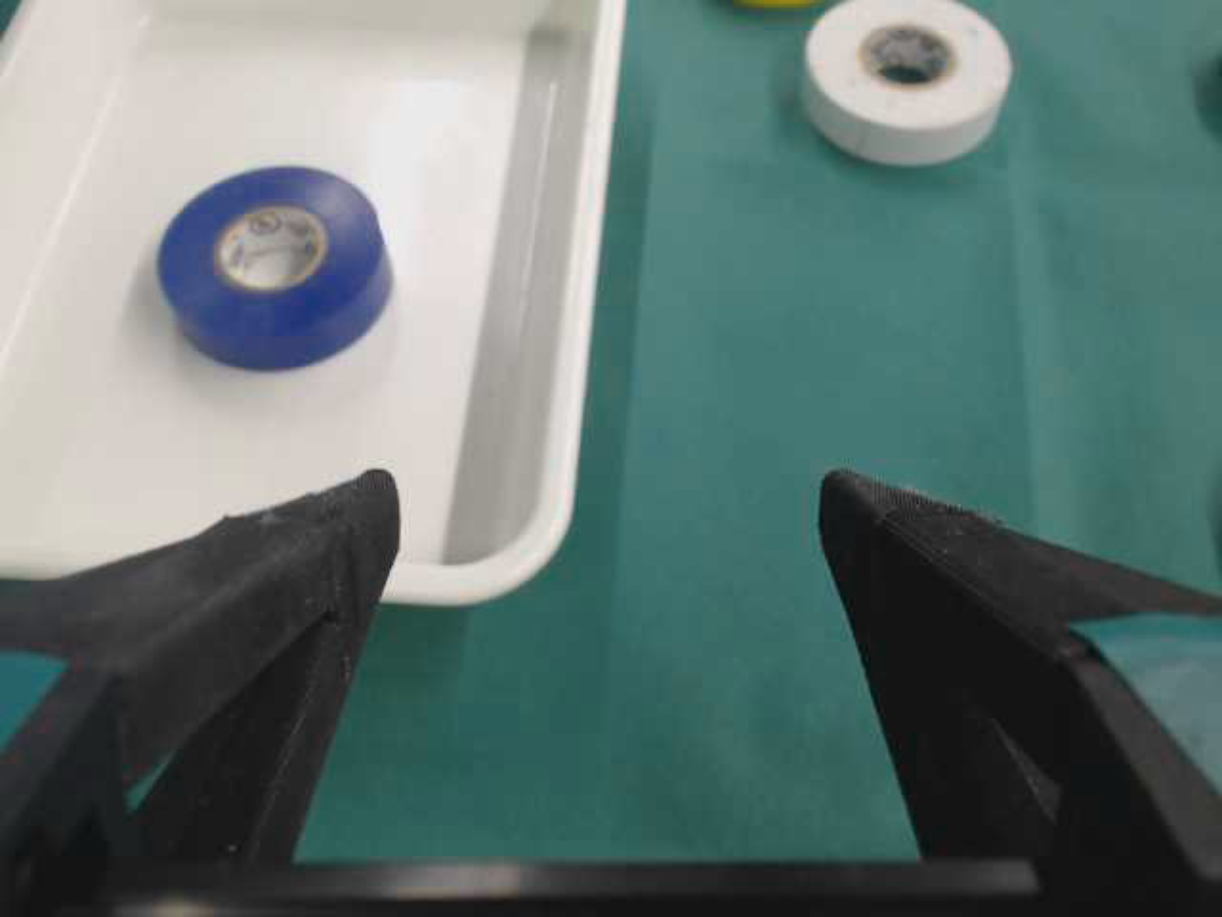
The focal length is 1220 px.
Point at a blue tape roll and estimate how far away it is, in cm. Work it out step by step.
Pixel: (273, 266)
Edges: (169, 299), (380, 238)
Size in pixels = sqrt((380 - 169)^2 + (299 - 238)^2) = 220 px
Real size ≈ 7.2 cm
Distance from the camera = focal length * real size / size in pixels = 1220 * 7.2 / 220 = 39.9 cm
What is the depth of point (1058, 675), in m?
0.09
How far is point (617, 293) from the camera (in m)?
0.42
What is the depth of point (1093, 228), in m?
0.43
